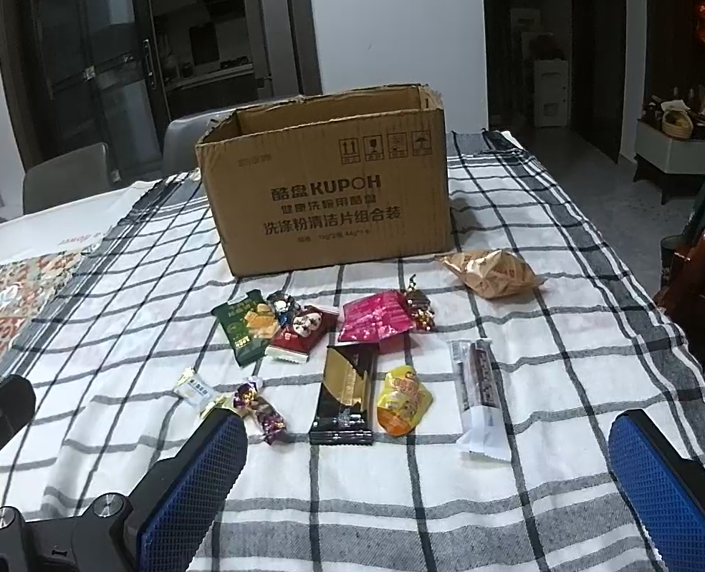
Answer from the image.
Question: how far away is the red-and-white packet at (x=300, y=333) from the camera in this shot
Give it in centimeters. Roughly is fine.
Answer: roughly 35 cm

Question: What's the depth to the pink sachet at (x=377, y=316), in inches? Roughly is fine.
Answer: roughly 13 in

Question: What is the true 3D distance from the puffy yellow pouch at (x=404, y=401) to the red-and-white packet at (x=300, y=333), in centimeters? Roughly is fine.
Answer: roughly 11 cm

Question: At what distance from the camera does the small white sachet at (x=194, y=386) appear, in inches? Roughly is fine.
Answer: roughly 13 in

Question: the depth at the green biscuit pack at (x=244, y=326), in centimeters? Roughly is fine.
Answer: roughly 38 cm

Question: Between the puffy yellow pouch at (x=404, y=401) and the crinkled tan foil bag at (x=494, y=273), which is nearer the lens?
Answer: the puffy yellow pouch

